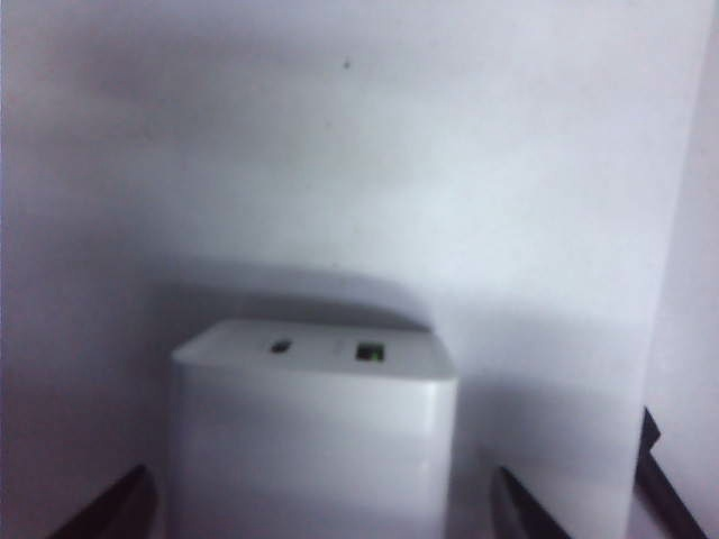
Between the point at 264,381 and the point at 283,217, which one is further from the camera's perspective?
the point at 283,217

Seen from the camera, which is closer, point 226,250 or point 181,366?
point 181,366

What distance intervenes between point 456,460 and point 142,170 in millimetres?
86

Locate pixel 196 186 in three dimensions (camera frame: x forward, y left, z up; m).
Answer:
(0.100, 0.034, 0.016)

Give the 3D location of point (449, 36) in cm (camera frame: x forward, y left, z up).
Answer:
(9.6, -1.5, 4.4)

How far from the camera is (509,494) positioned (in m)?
0.092

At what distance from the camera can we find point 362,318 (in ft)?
0.335

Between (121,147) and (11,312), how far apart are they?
4.1cm

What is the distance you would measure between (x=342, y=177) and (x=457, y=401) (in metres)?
0.051

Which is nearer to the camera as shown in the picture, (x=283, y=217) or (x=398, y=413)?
(x=398, y=413)

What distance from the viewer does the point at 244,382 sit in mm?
73

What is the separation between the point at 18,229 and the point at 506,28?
0.335 feet

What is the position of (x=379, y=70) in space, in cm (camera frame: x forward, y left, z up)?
(9.6, -0.2, 3.8)

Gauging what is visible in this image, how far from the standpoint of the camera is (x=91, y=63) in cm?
9.7

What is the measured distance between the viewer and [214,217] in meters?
0.100

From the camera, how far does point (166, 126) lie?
0.098 meters

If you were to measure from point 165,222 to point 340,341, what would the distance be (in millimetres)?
43

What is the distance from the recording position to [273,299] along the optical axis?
0.335 ft

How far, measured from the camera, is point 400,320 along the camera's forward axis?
10.2cm

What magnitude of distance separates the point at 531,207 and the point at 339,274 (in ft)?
0.130

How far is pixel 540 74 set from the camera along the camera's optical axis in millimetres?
96
